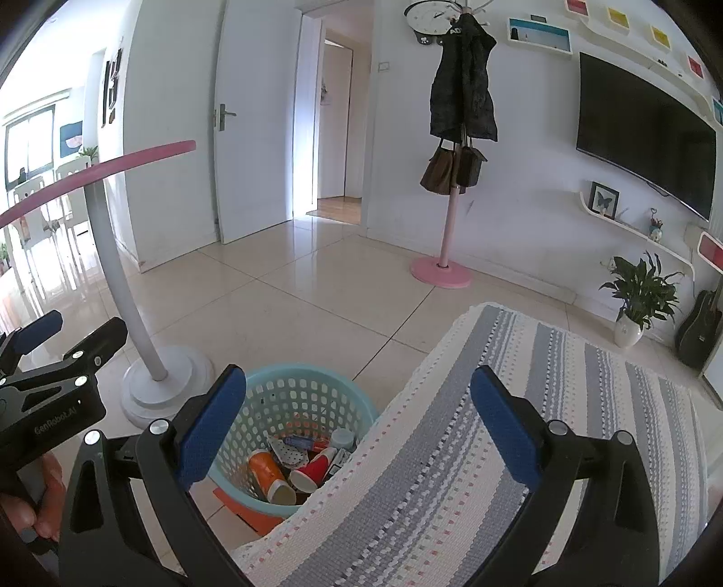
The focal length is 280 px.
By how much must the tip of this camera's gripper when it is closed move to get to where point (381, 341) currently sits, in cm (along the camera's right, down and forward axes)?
(7.7, 14.4, 92.4)

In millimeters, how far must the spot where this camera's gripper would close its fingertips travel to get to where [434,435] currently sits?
229

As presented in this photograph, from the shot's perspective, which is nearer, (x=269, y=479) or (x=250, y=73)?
(x=269, y=479)

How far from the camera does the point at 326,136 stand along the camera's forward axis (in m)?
2.827

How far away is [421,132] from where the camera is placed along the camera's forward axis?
1.503 metres

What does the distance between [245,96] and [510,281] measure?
222.0cm

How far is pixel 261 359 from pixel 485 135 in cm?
134.6

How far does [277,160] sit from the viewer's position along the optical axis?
201.4 cm

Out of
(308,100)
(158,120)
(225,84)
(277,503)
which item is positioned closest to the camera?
(277,503)

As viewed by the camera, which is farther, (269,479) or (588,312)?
(588,312)

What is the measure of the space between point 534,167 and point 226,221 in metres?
2.061

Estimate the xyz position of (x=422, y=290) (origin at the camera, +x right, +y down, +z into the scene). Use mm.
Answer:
(316, -20, 1418)

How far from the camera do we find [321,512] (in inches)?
8.14

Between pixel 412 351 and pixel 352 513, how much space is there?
2.718 feet

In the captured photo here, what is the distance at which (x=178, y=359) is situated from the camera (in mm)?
802

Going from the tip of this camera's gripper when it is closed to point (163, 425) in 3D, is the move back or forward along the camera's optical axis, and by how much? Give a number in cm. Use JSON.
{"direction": "back", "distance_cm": 6.4}

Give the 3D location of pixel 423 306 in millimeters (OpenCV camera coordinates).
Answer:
(291, 60, 1275)

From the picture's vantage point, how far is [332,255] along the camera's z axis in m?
1.745

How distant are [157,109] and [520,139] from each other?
217.5 centimetres

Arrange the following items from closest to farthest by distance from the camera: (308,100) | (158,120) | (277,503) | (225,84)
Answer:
1. (277,503)
2. (158,120)
3. (225,84)
4. (308,100)

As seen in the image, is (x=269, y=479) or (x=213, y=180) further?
(x=213, y=180)

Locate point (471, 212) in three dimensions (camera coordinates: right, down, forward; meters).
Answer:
(0.674, -0.498, 1.558)

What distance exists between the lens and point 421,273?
1538 mm

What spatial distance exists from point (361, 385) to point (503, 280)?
3.937ft

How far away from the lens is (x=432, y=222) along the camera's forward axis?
1720mm

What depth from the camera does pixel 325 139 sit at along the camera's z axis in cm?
282.7

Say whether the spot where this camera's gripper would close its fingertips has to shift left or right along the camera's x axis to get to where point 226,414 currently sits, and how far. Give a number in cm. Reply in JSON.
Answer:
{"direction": "left", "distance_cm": 5.3}
